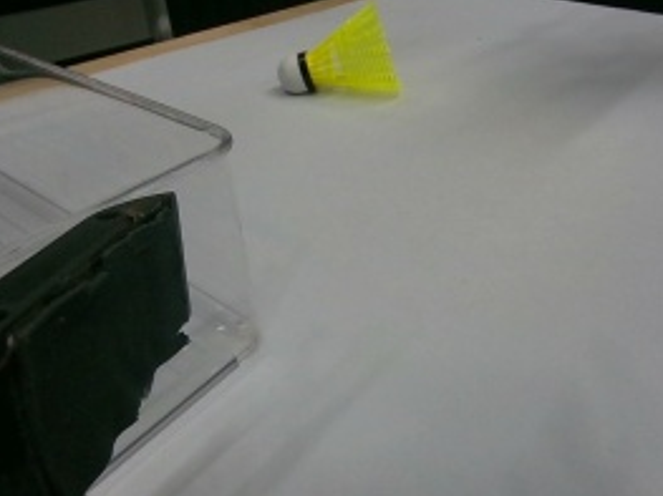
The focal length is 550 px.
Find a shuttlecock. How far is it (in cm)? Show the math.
Location: (346, 64)
Edges: (280, 82), (388, 47)
Size in the image = √((388 - 280)² + (82 - 47)²) = 114 px
Actual size ≈ 7.9 cm
Depth = focal length × actual size / size in the image = 550 × 7.9 / 114 = 38.1 cm
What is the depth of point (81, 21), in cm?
121.8
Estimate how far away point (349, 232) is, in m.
0.249
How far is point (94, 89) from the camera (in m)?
0.186
